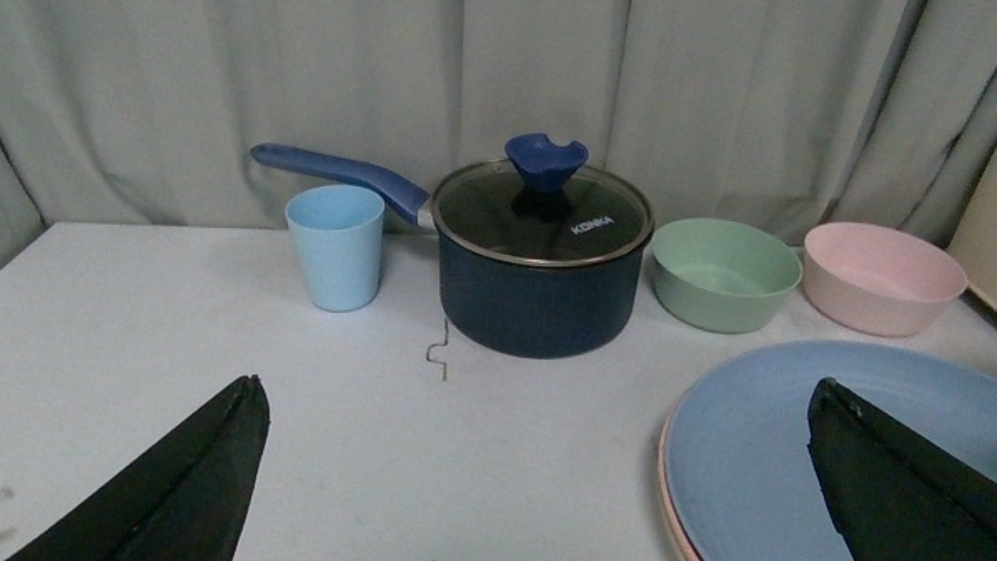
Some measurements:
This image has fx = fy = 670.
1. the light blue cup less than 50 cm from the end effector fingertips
yep
